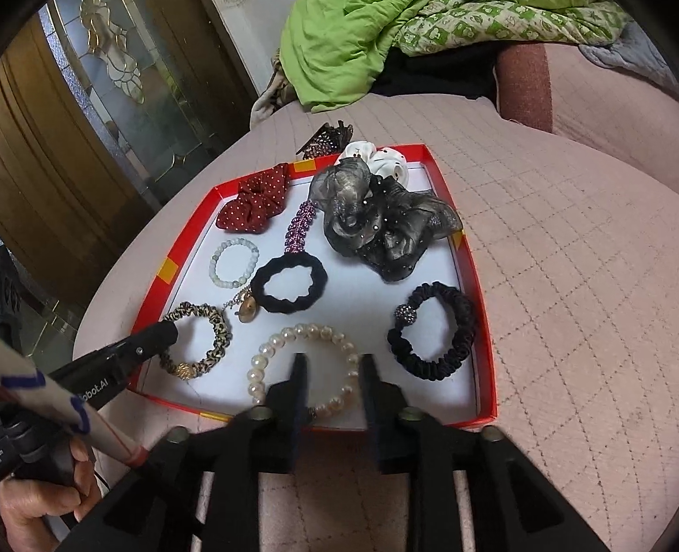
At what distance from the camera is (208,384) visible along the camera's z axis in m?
0.16

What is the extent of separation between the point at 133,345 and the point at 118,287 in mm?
273

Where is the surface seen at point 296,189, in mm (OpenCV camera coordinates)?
(-47, -97, 291)

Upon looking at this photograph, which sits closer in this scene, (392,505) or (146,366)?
(392,505)

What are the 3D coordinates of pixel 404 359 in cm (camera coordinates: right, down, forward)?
(3.6, 4.6, 14.2)

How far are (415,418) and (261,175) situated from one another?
0.29 m

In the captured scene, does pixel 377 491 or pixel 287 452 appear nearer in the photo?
pixel 287 452

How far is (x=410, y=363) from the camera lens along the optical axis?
0.455ft

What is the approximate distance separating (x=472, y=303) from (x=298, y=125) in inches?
18.63

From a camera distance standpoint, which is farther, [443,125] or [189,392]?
[443,125]

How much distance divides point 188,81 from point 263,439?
1039 millimetres

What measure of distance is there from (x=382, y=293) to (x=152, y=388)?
0.660ft

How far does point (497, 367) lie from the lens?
134 millimetres

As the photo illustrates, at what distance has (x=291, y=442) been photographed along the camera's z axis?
0.07 m

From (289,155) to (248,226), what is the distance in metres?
0.20

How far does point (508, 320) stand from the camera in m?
0.15

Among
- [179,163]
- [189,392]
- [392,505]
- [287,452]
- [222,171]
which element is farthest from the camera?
[179,163]

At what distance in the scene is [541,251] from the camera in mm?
173

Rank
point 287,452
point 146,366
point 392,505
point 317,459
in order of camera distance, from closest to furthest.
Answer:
1. point 287,452
2. point 392,505
3. point 317,459
4. point 146,366

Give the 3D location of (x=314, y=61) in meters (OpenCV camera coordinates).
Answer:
(-0.046, -0.429, 0.414)

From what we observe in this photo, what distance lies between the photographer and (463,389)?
0.13 m

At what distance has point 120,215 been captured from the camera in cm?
60.6

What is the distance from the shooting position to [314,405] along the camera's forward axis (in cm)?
14.0
